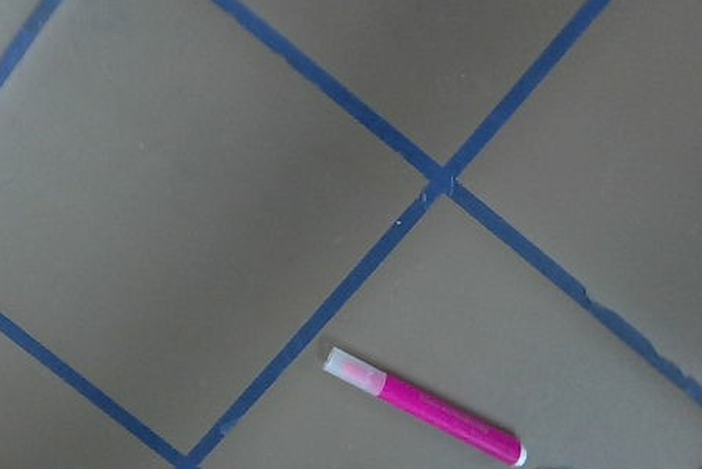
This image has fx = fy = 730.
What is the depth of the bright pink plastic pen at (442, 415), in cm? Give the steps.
Actual size ≈ 13.2 cm
Edge pixels: (327, 358), (525, 457)
Size in the image = √((525 − 327)² + (457 − 358)²) = 221 px
Depth = focal length × actual size ÷ size in the image = 730 × 13.2 ÷ 221 = 43.6 cm
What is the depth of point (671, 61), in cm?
39.4
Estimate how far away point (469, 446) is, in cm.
44.6
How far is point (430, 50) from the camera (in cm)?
40.3
